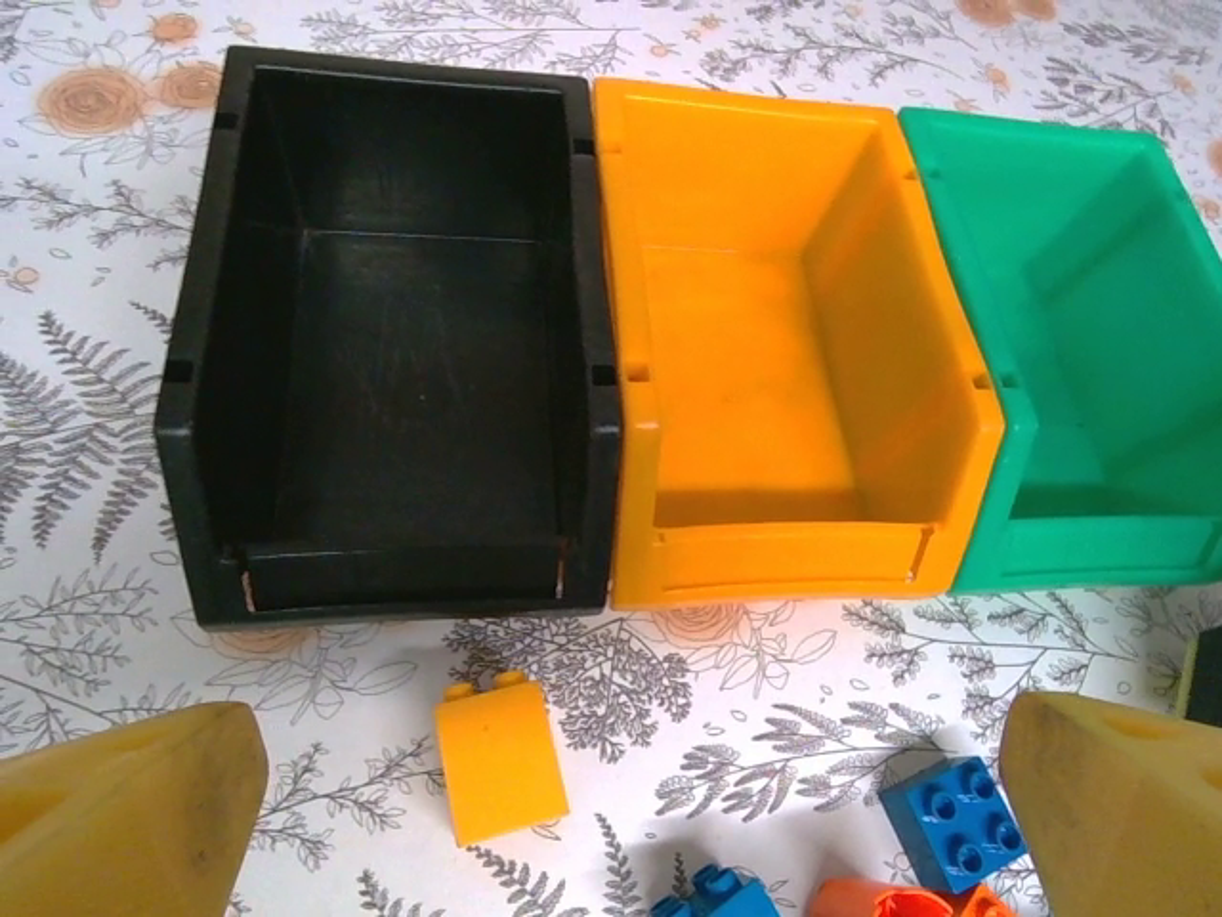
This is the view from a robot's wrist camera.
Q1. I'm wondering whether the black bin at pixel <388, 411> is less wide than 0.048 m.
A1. no

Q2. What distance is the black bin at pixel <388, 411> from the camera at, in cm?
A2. 27.8 cm

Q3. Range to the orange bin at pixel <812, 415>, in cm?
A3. 31.0 cm

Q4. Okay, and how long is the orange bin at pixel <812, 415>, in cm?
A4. 18.1 cm

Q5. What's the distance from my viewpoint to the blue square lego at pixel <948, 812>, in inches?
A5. 9.4 in

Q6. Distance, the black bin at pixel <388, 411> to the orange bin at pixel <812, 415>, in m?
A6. 0.170 m

